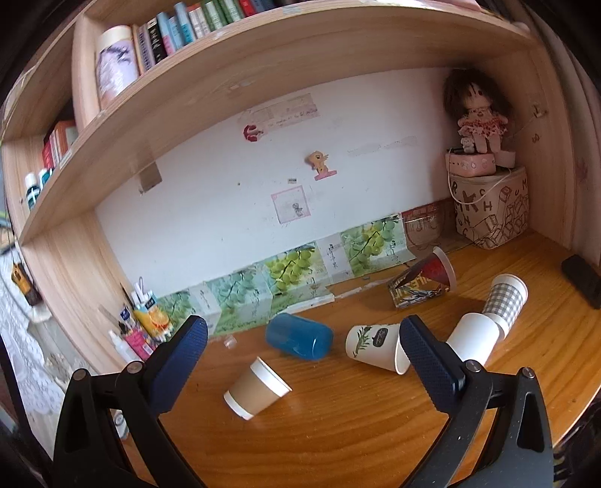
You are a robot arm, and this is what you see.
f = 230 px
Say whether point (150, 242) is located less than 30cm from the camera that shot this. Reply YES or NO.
NO
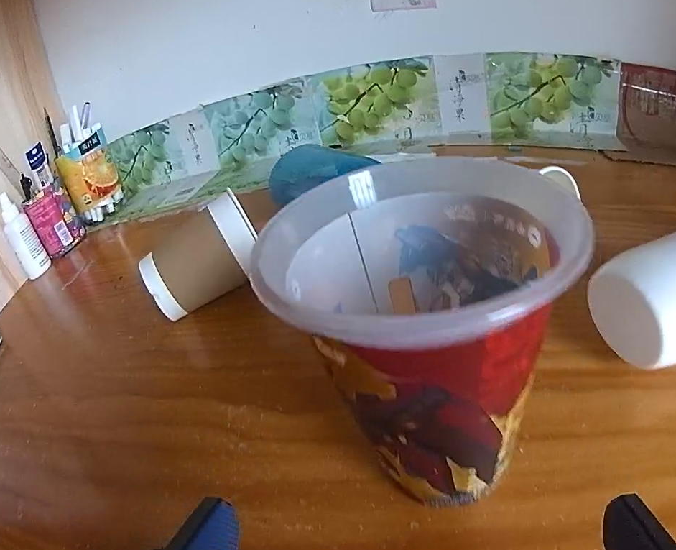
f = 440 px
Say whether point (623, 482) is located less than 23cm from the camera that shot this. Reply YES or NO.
YES
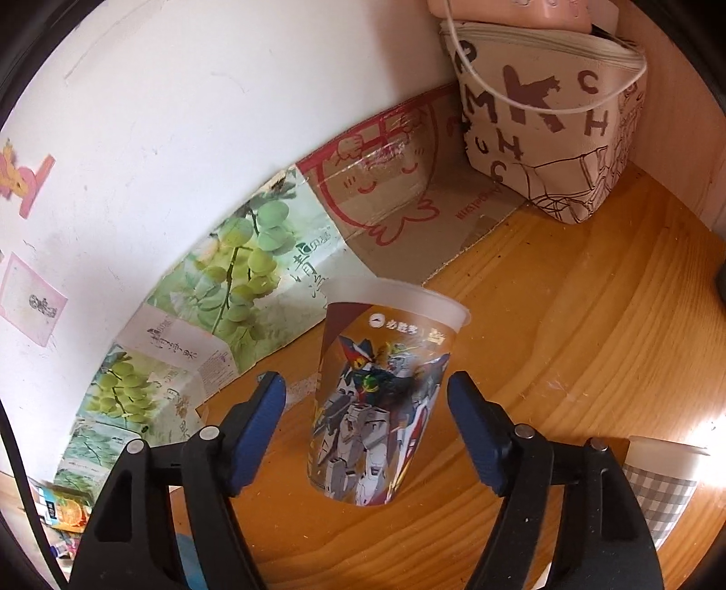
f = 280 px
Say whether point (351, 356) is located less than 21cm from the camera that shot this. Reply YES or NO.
YES
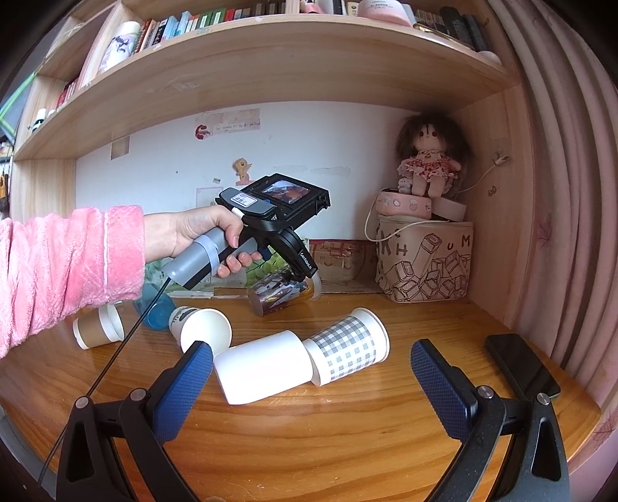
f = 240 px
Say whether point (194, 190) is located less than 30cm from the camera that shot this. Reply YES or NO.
NO
